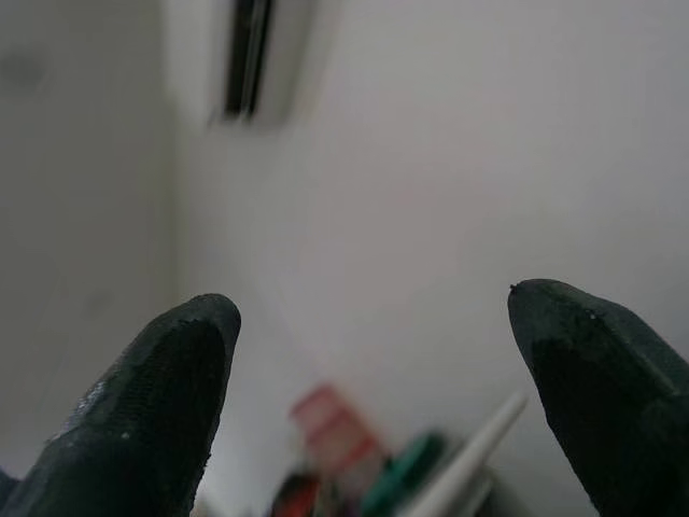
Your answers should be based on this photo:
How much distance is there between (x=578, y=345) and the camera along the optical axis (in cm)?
7.4

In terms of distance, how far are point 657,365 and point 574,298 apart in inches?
0.76

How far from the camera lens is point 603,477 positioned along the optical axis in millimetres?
69

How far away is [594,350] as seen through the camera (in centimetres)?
7.1

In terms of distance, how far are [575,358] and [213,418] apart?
0.06 metres

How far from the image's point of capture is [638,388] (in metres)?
0.06

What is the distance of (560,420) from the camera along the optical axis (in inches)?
3.14

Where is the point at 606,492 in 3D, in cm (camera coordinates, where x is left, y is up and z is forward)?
(-3.9, -3.6, 6.8)

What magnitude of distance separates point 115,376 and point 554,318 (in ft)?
0.24

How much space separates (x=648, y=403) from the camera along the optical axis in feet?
0.20

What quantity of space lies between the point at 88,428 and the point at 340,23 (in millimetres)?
963

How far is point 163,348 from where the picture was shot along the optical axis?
0.231ft

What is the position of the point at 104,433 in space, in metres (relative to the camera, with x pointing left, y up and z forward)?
(0.032, -0.023, 0.057)

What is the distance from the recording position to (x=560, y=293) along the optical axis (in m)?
0.08

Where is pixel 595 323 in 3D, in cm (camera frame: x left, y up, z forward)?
(-4.0, -1.1, 7.2)

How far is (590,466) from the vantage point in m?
0.07
